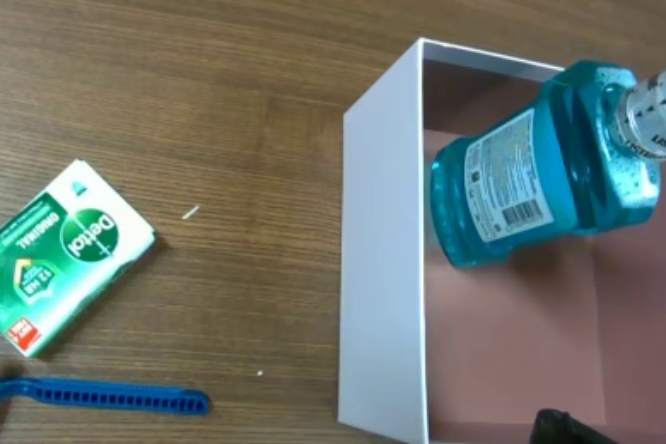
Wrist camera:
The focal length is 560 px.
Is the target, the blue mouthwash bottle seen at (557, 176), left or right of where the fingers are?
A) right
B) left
A) right
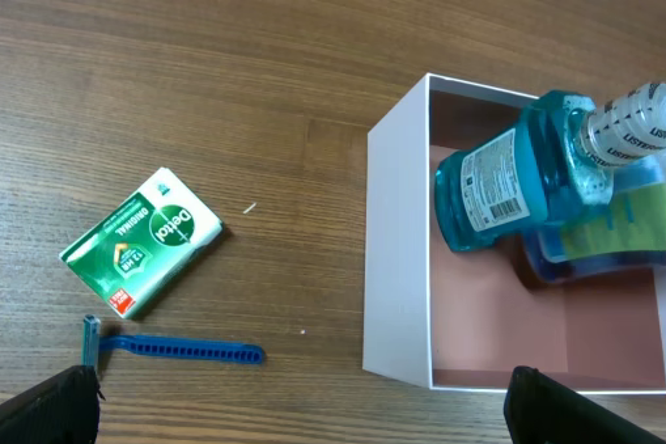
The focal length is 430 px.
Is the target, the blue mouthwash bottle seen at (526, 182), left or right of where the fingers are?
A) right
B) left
A) right
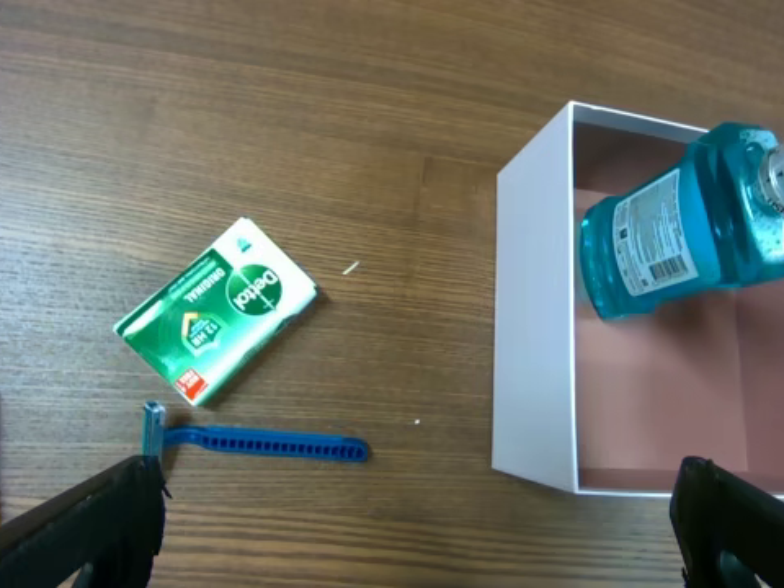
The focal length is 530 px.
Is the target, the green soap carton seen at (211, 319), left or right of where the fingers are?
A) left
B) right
A) left
